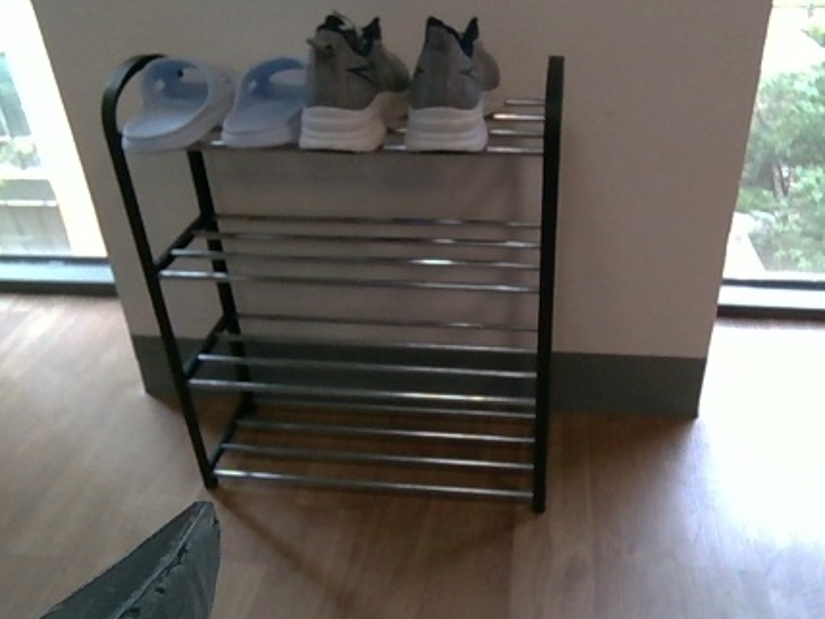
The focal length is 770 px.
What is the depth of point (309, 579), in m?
0.98
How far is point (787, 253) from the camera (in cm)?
146.9
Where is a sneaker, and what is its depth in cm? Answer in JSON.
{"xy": [357, 80], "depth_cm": 78.8}
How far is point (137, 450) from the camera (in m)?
1.21
